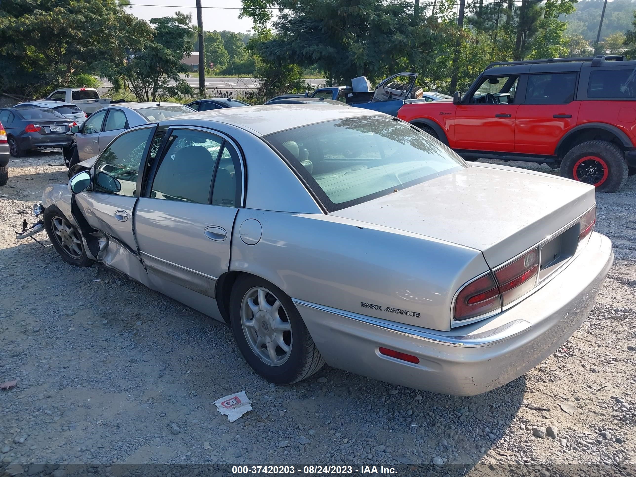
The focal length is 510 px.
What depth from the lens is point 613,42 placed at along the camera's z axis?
174ft

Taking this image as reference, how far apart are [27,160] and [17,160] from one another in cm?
20

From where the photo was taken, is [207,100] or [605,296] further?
[207,100]

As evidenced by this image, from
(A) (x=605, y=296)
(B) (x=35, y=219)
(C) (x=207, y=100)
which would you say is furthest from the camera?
(C) (x=207, y=100)

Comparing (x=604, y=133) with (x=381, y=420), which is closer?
(x=381, y=420)

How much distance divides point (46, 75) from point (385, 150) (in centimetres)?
2811

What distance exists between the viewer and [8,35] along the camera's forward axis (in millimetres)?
23672

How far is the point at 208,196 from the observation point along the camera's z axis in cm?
325

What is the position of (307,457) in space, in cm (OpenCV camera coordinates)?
(-5, 110, 254)

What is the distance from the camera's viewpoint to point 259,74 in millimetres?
26875

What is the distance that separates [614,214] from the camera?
21.7 feet

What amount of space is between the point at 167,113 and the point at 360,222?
8202 mm

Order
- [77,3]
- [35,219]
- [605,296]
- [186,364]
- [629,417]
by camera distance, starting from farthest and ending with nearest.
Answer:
[77,3], [35,219], [605,296], [186,364], [629,417]

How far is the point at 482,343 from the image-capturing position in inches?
87.0

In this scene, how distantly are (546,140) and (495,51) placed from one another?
63.8 feet

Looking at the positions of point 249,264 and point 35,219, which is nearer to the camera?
point 249,264

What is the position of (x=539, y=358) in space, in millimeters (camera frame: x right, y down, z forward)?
(1106, 599, 2525)

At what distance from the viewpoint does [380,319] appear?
2.39 meters

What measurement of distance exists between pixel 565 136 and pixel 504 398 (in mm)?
6209

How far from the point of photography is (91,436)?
2738 millimetres

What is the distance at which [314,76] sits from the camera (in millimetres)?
47406

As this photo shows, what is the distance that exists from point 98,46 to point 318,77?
802 inches

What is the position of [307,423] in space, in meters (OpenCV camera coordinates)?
(-0.06, 1.02, 2.80)
